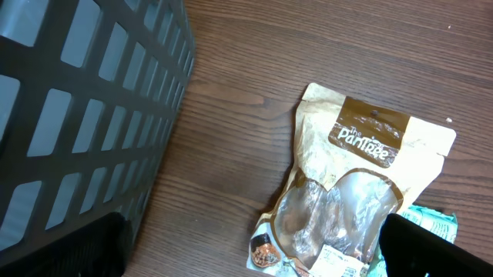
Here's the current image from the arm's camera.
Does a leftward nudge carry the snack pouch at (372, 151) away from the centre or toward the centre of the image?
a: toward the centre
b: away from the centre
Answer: a
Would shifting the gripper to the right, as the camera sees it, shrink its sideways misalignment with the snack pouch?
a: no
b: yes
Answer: b
